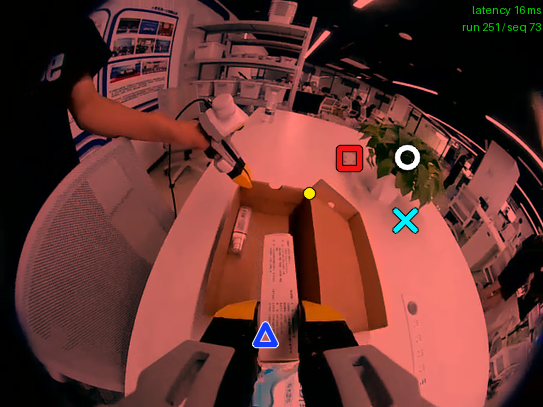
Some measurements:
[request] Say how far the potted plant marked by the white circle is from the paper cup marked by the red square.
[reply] 0.282 metres.
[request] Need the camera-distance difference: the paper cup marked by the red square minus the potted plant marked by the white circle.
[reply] 0.253 metres.
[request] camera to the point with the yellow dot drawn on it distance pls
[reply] 0.388 metres.
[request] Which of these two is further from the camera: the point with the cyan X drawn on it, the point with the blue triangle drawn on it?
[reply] The point with the cyan X drawn on it.
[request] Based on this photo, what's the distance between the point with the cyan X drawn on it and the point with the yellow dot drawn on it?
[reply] 0.473 metres.
